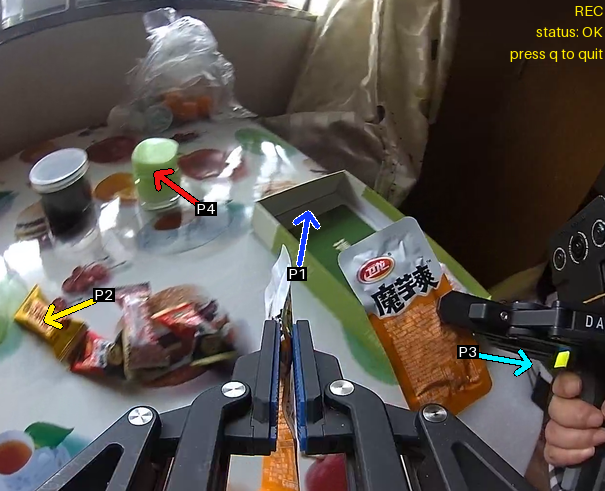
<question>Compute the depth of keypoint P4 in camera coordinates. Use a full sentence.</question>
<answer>The z-distance from the camera to keypoint P4 is 27 centimeters.</answer>
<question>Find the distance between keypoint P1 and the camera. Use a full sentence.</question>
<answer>The depth of keypoint P1 is 35 centimeters.</answer>
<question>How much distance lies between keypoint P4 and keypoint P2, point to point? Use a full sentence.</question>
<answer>The 3D distance between keypoint P4 and keypoint P2 comes to 18 centimeters.</answer>
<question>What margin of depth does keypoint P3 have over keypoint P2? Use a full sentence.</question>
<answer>How much farther keypoint P3 is than keypoint P2 from the camera: 11 centimeters.</answer>
